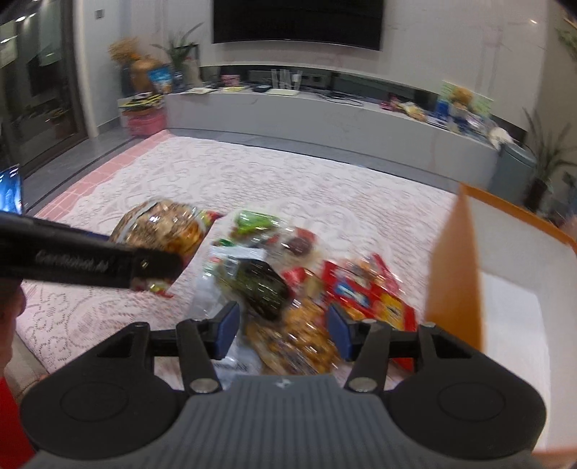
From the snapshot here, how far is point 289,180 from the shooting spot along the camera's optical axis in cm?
48.7

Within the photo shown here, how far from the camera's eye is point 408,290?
0.301 meters

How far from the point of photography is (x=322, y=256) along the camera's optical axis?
13.43 inches

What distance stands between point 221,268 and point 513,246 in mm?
384

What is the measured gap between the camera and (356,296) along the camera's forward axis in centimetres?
24.0

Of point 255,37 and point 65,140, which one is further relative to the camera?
point 65,140

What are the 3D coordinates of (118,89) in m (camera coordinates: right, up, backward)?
(-1.686, 1.585, -2.049)

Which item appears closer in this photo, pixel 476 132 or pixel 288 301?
pixel 288 301

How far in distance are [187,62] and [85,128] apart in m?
1.282

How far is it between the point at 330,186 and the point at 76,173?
1.963 metres

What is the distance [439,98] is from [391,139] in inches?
19.60

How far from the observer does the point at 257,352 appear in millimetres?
223

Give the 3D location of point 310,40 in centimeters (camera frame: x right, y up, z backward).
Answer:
(17.6, 132.5, -138.6)

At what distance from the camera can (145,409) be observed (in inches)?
1.76

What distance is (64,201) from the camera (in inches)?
17.04

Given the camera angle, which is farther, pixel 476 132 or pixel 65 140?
pixel 65 140

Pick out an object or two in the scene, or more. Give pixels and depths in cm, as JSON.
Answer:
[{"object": "red bag", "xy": [368, 292], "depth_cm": 25.2}, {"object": "dark sweet", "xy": [299, 245], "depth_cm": 31.1}, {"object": "orange box", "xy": [454, 274], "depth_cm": 21.5}, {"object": "grey TV bench", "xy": [325, 119], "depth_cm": 157.0}, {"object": "peanut-like snack bag", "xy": [296, 343], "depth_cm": 22.4}, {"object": "dark green packet", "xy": [256, 285], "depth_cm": 25.2}]

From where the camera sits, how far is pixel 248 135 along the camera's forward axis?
1.813 metres
